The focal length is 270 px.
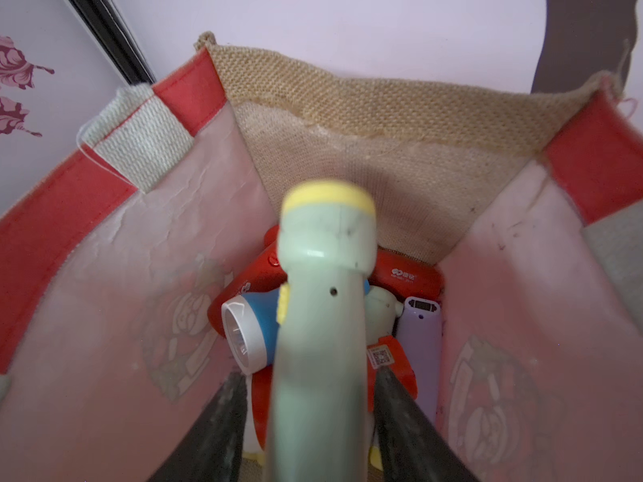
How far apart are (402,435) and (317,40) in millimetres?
315

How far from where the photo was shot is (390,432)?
8.3cm

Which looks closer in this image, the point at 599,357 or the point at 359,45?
the point at 599,357

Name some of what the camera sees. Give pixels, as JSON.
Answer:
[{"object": "pale green flashlight", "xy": [322, 292]}]

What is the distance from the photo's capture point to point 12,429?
104 mm

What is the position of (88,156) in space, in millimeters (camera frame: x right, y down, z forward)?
(-107, -36, 118)

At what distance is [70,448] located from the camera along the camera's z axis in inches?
4.93

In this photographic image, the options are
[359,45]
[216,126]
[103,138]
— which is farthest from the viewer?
[359,45]

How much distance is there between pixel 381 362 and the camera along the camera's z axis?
0.185 meters

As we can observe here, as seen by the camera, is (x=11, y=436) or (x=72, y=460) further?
(x=72, y=460)

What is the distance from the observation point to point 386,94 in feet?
0.394

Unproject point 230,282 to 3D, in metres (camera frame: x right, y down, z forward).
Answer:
(-0.084, 0.035, 0.245)

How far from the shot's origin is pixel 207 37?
0.446 feet

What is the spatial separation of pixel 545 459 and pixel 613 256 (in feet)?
0.264

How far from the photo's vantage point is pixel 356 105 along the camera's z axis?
12.7 cm

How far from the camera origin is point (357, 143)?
144mm

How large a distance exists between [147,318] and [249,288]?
0.240ft

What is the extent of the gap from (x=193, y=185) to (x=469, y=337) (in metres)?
0.212
